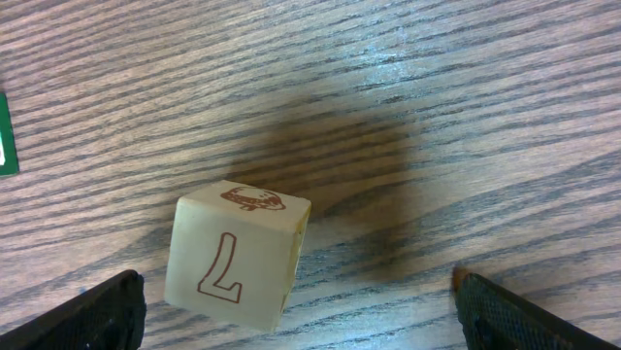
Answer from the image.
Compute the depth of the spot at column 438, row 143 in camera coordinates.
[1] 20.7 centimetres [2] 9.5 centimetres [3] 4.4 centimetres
[2] 9.5 centimetres

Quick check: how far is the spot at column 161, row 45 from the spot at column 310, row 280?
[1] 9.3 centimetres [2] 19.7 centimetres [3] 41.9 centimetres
[1] 9.3 centimetres

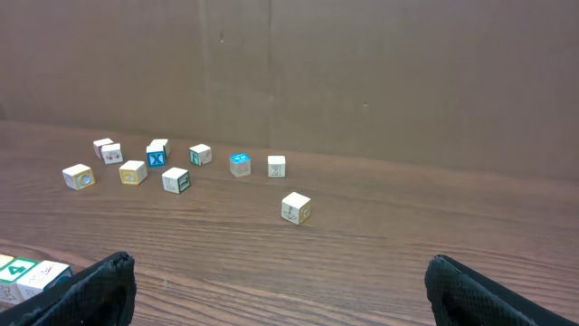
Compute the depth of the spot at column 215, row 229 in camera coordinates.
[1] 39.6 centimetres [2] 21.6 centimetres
[1] 39.6 centimetres

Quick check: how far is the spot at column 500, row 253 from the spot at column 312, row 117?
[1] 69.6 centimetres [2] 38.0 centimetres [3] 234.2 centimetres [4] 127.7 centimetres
[2] 38.0 centimetres

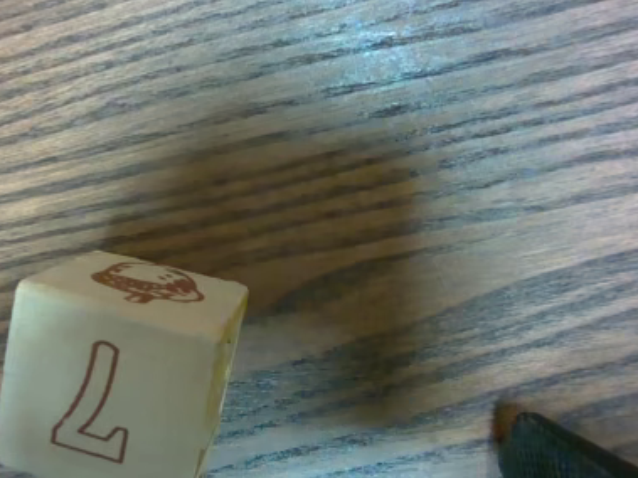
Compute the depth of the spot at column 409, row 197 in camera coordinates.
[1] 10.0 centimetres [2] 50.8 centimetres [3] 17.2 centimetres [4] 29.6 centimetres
[1] 10.0 centimetres

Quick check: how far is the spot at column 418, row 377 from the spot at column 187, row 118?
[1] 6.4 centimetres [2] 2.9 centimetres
[1] 6.4 centimetres

